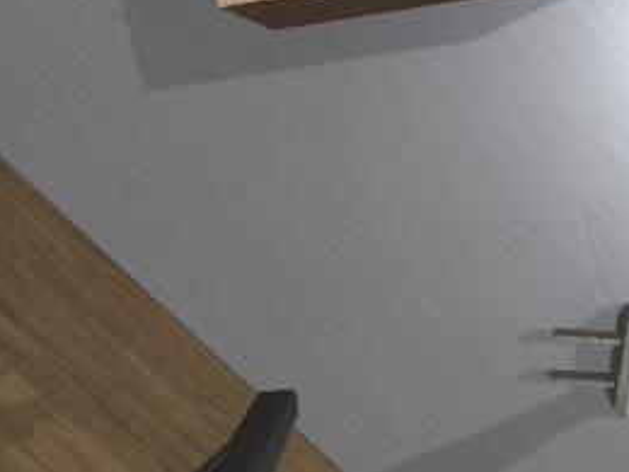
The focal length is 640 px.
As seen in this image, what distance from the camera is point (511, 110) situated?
167 mm

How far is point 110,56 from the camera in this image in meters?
0.19

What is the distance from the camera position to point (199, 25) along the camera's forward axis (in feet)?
0.59

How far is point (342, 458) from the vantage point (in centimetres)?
19.7

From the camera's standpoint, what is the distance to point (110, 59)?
187mm

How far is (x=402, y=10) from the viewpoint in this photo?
16.8 centimetres

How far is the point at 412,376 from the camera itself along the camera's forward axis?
0.614ft

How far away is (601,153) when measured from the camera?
0.16m

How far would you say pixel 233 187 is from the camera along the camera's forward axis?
18.7 cm
